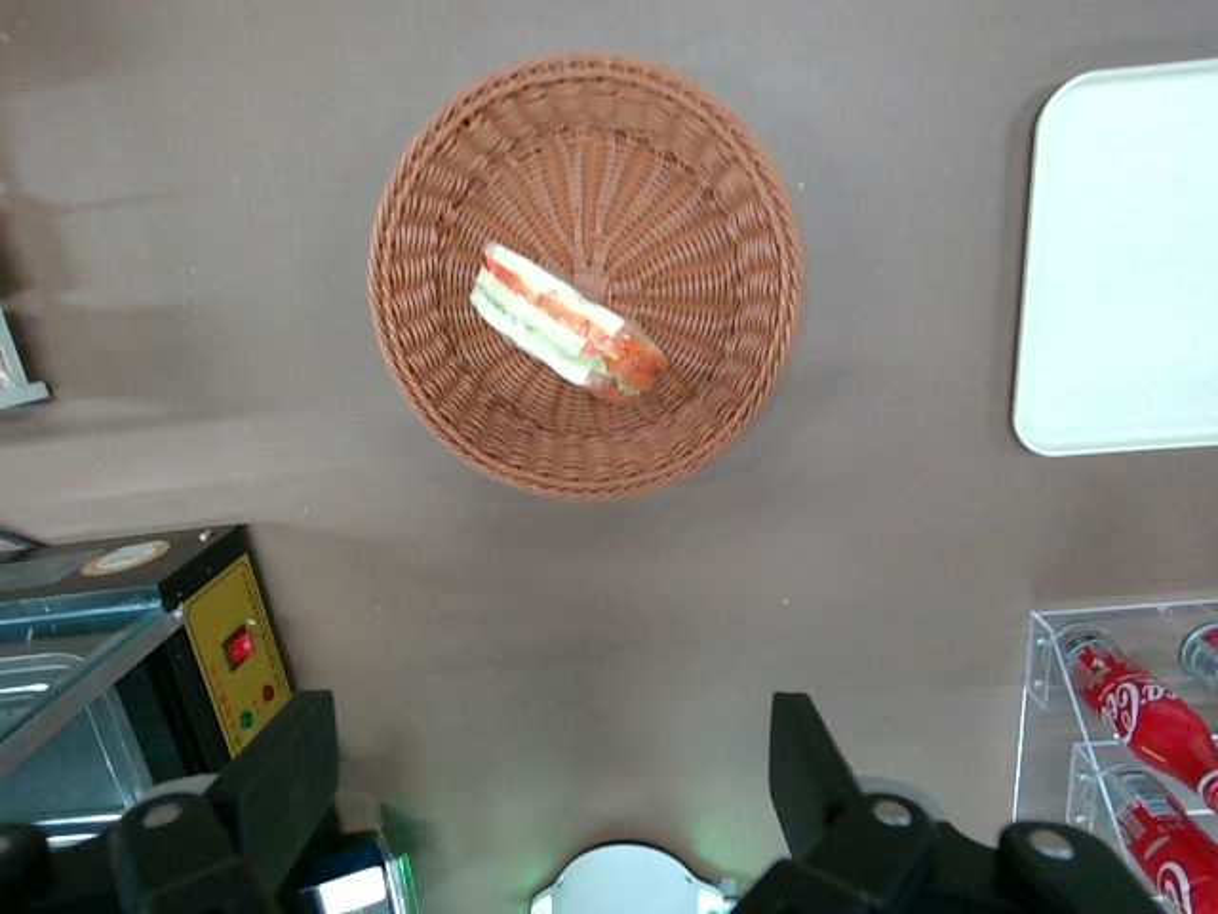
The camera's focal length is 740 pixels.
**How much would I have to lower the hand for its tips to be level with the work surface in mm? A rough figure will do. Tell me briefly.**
The fingertips are 422 mm off the work surface.

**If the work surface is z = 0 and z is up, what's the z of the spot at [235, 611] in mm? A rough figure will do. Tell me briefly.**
Measured up from the work surface, the spot at [235, 611] is at 57 mm.

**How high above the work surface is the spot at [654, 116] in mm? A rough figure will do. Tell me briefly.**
Measured up from the work surface, the spot at [654, 116] is at 33 mm.

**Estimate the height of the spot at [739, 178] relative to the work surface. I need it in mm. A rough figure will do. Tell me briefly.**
Measured up from the work surface, the spot at [739, 178] is at 41 mm.

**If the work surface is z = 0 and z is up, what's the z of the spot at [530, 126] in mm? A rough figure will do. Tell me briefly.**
Relative to the work surface, the height of the spot at [530, 126] is 24 mm.

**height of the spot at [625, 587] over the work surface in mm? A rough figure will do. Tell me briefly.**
Measured up from the work surface, the spot at [625, 587] is at 0 mm.

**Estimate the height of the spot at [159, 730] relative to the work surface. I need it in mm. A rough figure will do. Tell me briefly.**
Measured up from the work surface, the spot at [159, 730] is at 135 mm.

